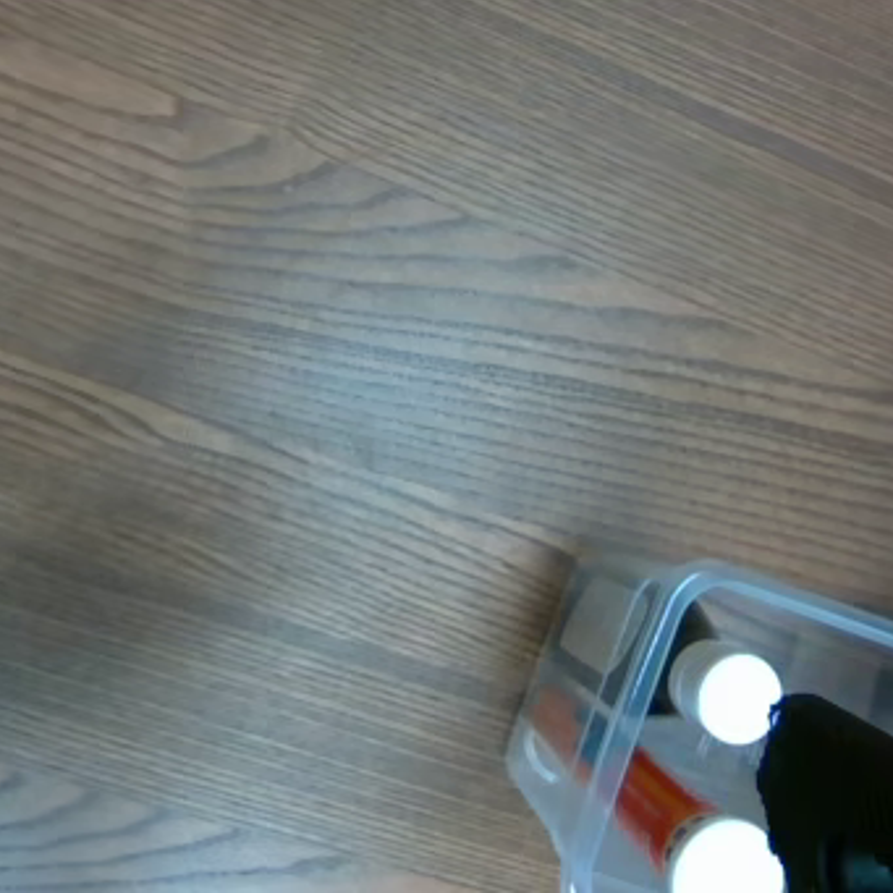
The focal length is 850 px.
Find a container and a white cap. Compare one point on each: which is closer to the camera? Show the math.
Container: at (889, 692), depth ≈ 41.3 cm
White cap: at (726, 684), depth ≈ 27.3 cm
Compare the depths: 27.3 < 41.3
Closer to the camera: white cap
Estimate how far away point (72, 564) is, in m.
0.348
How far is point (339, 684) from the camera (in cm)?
36.7
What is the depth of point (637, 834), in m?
0.276
